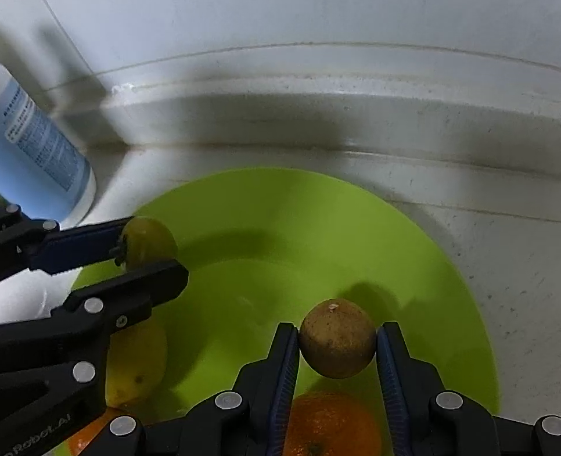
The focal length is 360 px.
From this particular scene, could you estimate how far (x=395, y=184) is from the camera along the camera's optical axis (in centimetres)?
17.9

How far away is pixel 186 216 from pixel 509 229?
16.5 centimetres

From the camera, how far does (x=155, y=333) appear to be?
0.464ft

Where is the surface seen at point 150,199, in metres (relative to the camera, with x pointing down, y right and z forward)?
(-0.019, -0.086, 0.224)

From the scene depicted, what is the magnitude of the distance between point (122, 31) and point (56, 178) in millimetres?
100

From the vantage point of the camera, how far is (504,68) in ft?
0.419

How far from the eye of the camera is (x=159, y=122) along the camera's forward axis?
222 mm

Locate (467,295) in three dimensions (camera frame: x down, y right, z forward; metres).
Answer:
(0.026, 0.071, 0.123)

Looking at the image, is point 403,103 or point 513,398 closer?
point 513,398

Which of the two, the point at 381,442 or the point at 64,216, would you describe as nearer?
the point at 381,442

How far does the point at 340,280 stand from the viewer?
153mm

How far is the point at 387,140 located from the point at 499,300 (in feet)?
0.326

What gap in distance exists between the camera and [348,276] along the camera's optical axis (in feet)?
0.495

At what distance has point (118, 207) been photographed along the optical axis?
0.753 ft

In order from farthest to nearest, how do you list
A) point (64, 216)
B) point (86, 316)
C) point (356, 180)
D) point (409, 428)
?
1. point (64, 216)
2. point (356, 180)
3. point (86, 316)
4. point (409, 428)

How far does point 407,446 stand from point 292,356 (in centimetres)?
4.6

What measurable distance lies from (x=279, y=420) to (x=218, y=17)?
0.172 meters

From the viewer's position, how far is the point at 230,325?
0.162m

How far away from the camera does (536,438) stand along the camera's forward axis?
0.052m

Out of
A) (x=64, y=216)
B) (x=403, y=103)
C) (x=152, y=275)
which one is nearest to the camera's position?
(x=152, y=275)

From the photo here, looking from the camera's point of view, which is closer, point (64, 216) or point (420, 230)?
point (420, 230)

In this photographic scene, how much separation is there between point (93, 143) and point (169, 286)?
0.635 ft

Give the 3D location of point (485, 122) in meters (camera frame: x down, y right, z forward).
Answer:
(-0.052, 0.096, 0.145)
